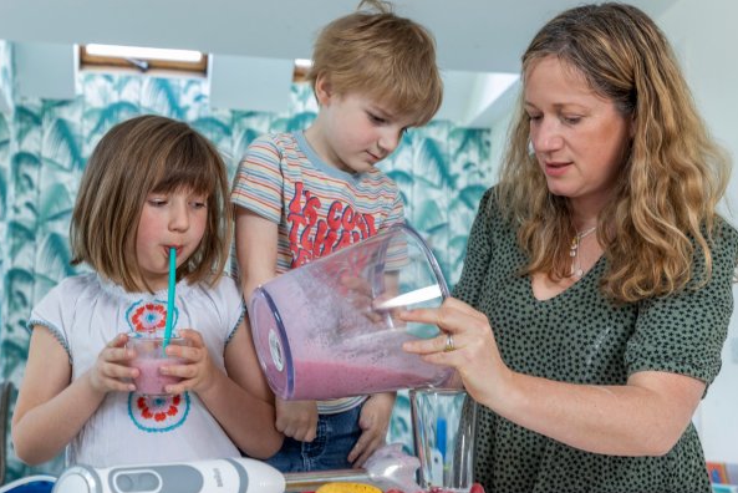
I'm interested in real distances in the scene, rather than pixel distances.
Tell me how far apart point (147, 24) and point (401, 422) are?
10.9 ft

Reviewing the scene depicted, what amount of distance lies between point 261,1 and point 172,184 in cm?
371

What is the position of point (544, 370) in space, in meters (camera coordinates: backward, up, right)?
(-1.37, -0.18, 0.26)

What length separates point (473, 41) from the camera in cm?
541

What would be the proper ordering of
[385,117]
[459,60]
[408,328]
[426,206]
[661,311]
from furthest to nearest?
[426,206], [459,60], [385,117], [661,311], [408,328]

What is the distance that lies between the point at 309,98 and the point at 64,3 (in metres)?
2.47

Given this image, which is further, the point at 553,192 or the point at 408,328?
the point at 553,192

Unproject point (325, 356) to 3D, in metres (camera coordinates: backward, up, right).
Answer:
(-0.91, -0.11, -0.04)

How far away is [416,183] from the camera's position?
7.30 metres

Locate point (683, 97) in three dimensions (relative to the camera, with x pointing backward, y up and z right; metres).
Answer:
(-1.40, 0.22, 0.47)

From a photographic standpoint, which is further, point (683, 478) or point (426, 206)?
point (426, 206)

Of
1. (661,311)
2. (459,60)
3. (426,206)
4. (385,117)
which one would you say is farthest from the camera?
(426,206)

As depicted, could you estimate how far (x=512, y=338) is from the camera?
1403 millimetres

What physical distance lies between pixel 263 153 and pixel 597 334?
62 centimetres

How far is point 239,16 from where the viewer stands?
5115 mm

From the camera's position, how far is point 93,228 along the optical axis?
54.8 inches

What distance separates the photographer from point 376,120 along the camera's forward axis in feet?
5.22

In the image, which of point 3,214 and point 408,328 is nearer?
point 408,328

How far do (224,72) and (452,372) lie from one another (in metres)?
6.03

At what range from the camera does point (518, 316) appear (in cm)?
140

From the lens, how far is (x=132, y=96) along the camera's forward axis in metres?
6.93

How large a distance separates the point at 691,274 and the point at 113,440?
84 cm

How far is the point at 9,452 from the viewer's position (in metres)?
6.65
